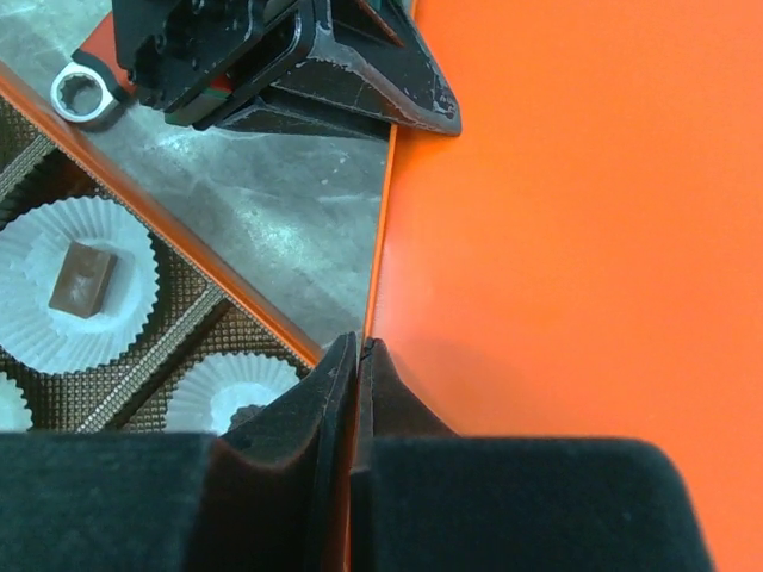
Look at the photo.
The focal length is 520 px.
A speaker who always confuses left and right asks for 'the right one' of the brown square and the lid in this picture. Which do they actually want, the brown square or the lid?
=> the brown square
If someone named the wrong side of the lid for the brown square from the camera's view, which side would a correction say: right or left?
=> left
